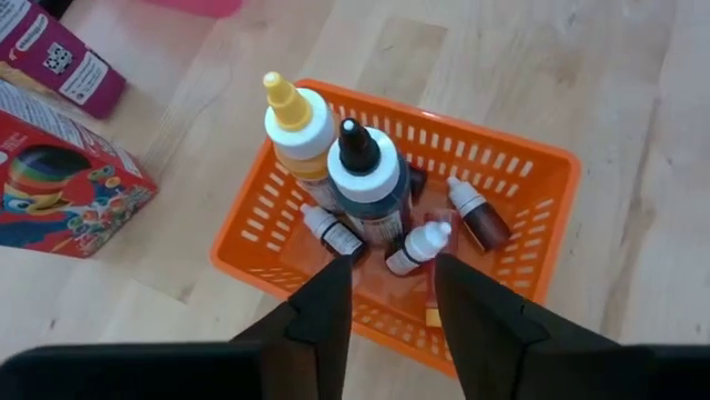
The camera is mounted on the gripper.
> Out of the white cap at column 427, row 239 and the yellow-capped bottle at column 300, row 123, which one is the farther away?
white cap
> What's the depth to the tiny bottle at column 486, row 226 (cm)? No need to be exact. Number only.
20
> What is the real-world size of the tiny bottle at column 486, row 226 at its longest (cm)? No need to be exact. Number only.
5
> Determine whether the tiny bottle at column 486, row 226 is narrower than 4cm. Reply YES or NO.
YES
